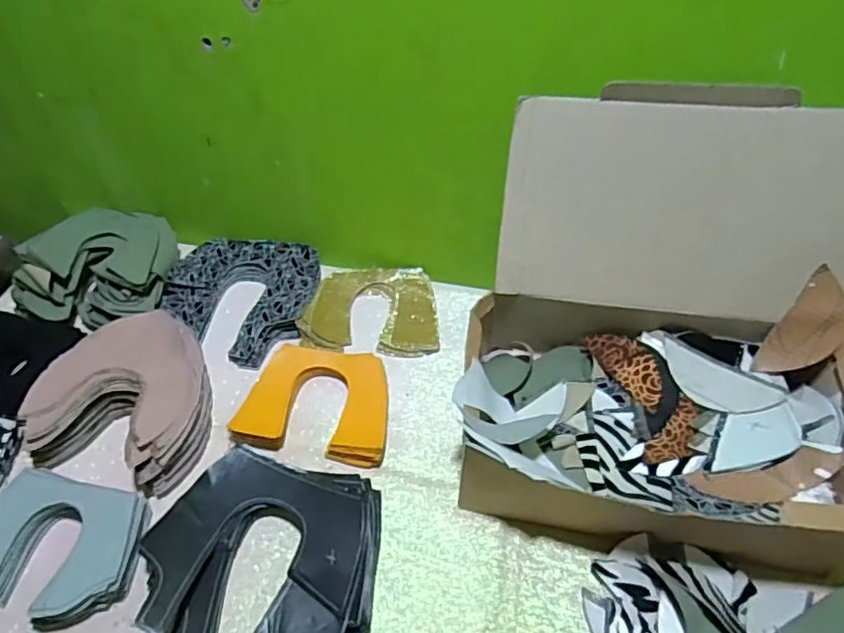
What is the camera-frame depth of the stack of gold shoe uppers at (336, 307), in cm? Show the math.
Edge pixels: (296, 322), (437, 322)
Actual size across the line of sight ≈ 17.3 cm
Apparent size = 437 - 296 = 141 px
Focal length ≈ 610 px
Depth = focal length × actual size / apparent size = 610 × 17.3 / 141 = 74.8 cm
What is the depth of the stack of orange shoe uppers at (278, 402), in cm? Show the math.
Edge pixels: (227, 425), (387, 424)
Actual size across the line of sight ≈ 17.1 cm
Apparent size = √((387 - 227)² + (425 - 424)²) = 160 px
Depth = focal length × actual size / apparent size = 610 × 17.1 / 160 = 65.2 cm
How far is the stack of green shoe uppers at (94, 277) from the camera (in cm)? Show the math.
Edge pixels: (11, 296), (177, 239)
Actual size across the line of sight ≈ 22.5 cm
Apparent size = √((177 - 11)² + (296 - 239)²) = 176 px
Depth = focal length × actual size / apparent size = 610 × 22.5 / 176 = 78.0 cm
